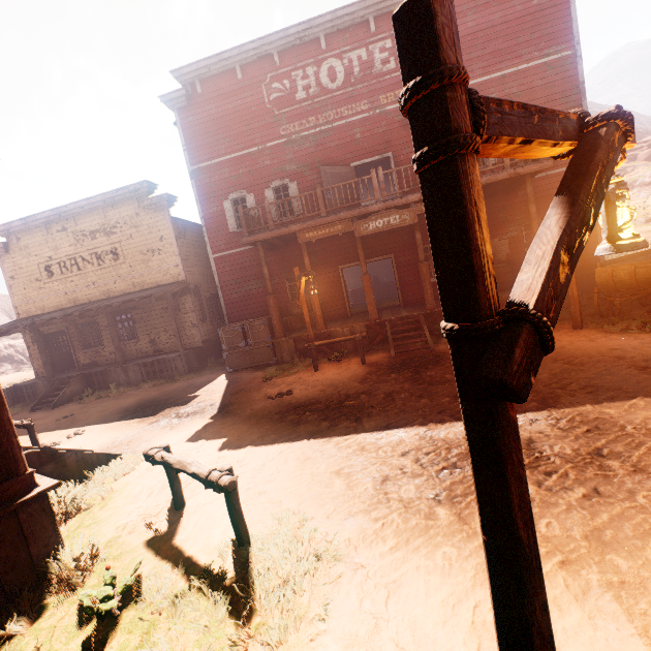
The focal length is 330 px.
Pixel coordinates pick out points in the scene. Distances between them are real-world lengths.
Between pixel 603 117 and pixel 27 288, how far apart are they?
23.0m

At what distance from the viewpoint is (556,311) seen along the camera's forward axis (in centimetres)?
121

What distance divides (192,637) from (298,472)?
7.33 feet

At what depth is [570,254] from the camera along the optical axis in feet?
4.18

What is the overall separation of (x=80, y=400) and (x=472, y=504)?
16168 millimetres

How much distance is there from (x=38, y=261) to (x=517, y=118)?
22.0 m

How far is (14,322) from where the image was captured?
1603 centimetres

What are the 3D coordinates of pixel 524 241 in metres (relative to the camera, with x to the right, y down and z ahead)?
(7.96, -3.37, 13.23)

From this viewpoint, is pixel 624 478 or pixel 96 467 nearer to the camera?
pixel 624 478

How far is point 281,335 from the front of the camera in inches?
493

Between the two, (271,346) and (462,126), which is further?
(271,346)

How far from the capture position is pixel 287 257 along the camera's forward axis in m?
14.9

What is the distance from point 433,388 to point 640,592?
183 inches

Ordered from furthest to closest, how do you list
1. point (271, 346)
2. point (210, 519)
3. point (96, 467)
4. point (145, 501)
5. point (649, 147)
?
1. point (649, 147)
2. point (271, 346)
3. point (96, 467)
4. point (145, 501)
5. point (210, 519)

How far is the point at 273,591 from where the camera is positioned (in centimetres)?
271

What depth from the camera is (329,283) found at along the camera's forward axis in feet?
48.5

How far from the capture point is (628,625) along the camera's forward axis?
6.98ft

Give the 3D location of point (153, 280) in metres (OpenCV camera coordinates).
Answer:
(-8.33, -2.17, 16.00)

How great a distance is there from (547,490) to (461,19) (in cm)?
1636

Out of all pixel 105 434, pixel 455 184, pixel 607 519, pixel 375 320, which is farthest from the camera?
pixel 375 320

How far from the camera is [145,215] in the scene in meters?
15.6

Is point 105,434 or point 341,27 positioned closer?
point 105,434

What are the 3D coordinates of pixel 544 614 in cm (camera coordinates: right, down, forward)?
(91, 120, 137)
